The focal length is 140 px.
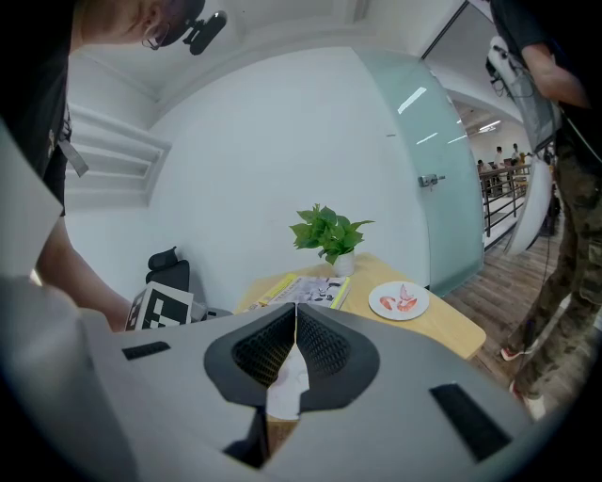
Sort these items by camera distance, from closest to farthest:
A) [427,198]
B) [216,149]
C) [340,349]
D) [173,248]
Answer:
[340,349] → [427,198] → [216,149] → [173,248]

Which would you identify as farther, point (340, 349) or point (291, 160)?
point (291, 160)

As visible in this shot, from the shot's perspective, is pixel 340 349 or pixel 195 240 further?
pixel 195 240

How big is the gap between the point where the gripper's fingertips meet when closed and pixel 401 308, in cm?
32.2

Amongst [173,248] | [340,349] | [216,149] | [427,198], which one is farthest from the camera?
[173,248]

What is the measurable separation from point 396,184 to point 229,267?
1.410 meters

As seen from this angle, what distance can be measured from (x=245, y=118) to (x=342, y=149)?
77.7cm

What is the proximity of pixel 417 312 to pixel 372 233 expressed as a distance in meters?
0.755

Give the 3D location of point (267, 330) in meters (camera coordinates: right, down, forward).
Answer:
(-0.019, 0.055, 0.073)

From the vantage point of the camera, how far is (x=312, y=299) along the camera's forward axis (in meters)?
0.391

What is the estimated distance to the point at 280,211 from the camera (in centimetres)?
95.9

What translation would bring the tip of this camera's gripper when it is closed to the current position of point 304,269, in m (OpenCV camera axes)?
(0.028, 0.107, 0.570)

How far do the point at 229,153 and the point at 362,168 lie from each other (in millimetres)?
971

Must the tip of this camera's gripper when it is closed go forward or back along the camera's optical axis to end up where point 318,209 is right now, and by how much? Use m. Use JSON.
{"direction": "forward", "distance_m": 0.356}

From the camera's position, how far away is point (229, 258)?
1.034 meters

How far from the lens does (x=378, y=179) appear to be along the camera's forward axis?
0.879 metres

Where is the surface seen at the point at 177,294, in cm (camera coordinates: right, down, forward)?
(-15.1, 7.1, 13.6)

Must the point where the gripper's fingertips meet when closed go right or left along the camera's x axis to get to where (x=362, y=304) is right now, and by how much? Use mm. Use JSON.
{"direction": "right", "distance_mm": 176}

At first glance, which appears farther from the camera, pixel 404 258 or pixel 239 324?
pixel 404 258

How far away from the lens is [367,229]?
930 millimetres

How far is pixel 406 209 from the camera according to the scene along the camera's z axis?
0.884 m

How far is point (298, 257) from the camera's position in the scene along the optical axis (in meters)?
0.992

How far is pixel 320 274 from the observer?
58.8cm

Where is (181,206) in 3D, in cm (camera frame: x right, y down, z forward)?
(-103.6, -26.2, 101.3)

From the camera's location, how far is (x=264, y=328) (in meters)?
0.071

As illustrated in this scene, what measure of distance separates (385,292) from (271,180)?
91.0cm

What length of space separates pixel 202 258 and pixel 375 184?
4.789ft
